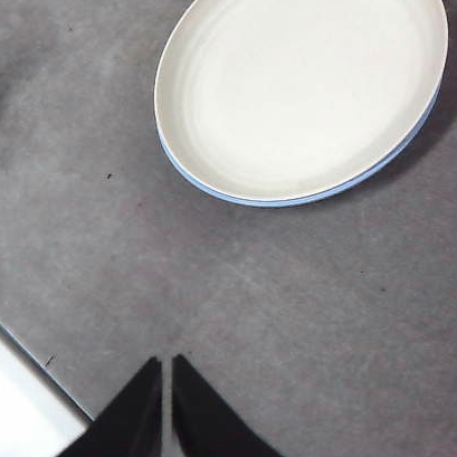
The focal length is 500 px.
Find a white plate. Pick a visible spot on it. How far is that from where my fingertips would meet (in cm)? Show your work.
Where the fingertips would meet: at (168, 373), depth ≈ 12.3 cm
White plate: at (293, 88), depth ≈ 37.5 cm
Forward = object depth - fingertip depth = 37.5 - 12.3 = 25.2 cm
Right of the fingertips ≈ 9.5 cm
Down from the fingertips ≈ -15.1 cm
Distance = √(forward² + right² + down²) = √(25.2² + 9.5² + (-15.1)²) = 30.9 cm
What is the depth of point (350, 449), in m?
0.291
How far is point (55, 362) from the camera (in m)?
0.385
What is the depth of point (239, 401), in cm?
32.3
